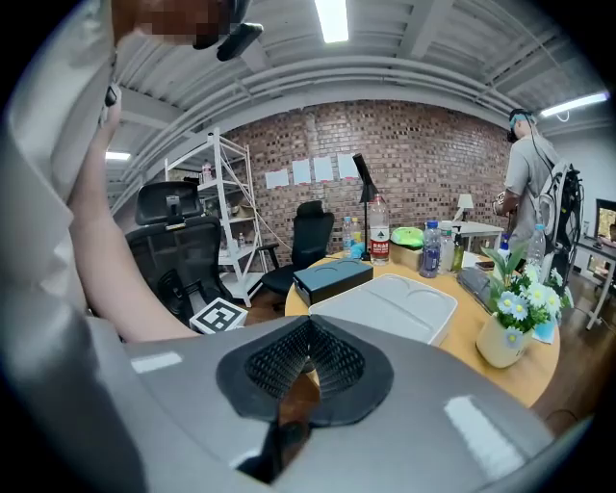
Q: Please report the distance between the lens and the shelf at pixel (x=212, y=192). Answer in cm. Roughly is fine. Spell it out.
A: One hundred fifty-six centimetres
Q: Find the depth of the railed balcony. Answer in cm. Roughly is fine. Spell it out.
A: Not in frame
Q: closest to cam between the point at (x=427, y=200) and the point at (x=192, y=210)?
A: The point at (x=192, y=210)
